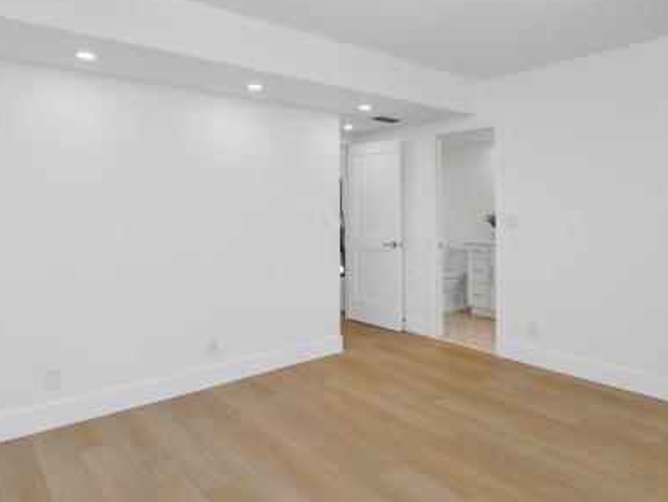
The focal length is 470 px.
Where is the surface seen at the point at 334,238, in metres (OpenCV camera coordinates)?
(0.01, -0.14, 4.62)

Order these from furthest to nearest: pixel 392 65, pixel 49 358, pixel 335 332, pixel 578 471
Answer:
pixel 335 332 > pixel 392 65 > pixel 49 358 > pixel 578 471

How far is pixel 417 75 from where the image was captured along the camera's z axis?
3951 mm

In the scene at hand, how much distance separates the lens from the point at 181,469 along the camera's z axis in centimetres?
270

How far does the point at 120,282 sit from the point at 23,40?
164 centimetres

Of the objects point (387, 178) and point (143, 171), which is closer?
point (143, 171)

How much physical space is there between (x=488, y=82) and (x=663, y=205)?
192 centimetres

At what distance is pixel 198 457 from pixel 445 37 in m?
3.16

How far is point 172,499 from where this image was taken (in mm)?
2445

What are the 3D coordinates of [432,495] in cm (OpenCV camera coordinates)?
(49, 118, 241)

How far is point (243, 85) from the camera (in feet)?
11.3

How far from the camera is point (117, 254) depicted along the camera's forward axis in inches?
134

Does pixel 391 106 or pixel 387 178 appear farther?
pixel 387 178

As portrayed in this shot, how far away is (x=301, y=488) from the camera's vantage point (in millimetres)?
2501

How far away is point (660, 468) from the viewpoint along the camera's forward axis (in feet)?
8.50

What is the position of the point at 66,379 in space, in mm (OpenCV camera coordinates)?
(-1752, 825, 3268)

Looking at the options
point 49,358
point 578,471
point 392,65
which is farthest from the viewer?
point 392,65

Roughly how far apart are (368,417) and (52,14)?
9.86 feet

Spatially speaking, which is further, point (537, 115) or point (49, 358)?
point (537, 115)

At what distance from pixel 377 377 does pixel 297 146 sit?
7.02 ft

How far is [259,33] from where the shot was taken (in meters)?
3.01

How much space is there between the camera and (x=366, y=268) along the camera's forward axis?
5624mm

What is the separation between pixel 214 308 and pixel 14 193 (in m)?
1.59
